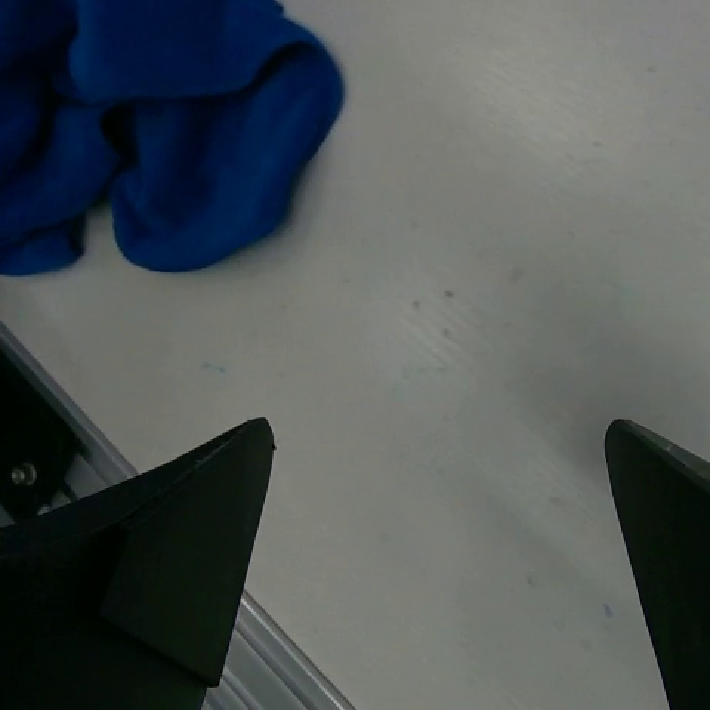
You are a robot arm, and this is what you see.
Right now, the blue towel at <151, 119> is 217 mm from the gripper tips.
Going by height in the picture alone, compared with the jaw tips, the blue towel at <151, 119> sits higher.
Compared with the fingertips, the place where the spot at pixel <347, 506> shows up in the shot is lower.
